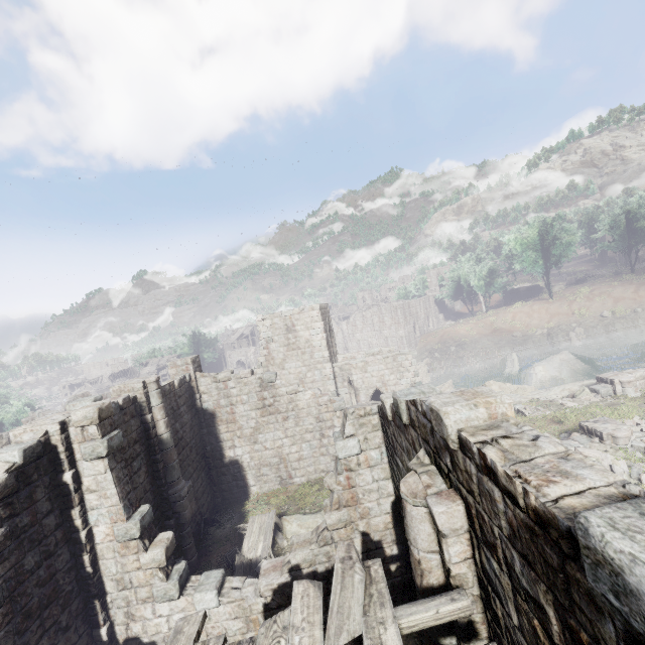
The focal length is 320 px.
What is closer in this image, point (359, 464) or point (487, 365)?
point (359, 464)

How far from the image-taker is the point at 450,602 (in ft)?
11.4

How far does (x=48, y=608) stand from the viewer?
7.63 m

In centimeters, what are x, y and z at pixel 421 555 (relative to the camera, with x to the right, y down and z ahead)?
(128, 301, 416)

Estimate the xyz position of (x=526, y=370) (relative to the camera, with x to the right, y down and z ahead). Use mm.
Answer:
(21041, 4936, 33250)

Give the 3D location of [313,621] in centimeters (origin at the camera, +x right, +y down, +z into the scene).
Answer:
(-10, 336, 363)

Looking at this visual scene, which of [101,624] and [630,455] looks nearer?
[101,624]

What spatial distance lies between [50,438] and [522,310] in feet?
178

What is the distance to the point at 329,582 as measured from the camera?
30.0ft

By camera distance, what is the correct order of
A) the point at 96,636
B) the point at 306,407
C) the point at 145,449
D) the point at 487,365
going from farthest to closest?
the point at 487,365
the point at 306,407
the point at 145,449
the point at 96,636

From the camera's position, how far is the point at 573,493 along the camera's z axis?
7.23 feet

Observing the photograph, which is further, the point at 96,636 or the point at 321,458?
the point at 321,458

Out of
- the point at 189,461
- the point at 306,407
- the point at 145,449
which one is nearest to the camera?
the point at 145,449

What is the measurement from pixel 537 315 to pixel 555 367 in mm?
17745

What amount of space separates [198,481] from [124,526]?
26.3 feet

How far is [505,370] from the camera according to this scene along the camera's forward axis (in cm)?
3731

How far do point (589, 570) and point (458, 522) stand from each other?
2.18 metres

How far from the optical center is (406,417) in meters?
5.62

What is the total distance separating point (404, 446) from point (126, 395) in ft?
34.9

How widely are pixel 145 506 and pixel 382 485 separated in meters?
7.04

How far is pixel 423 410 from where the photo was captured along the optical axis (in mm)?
4590

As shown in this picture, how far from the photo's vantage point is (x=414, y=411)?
16.7 feet

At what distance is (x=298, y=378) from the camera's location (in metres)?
23.1
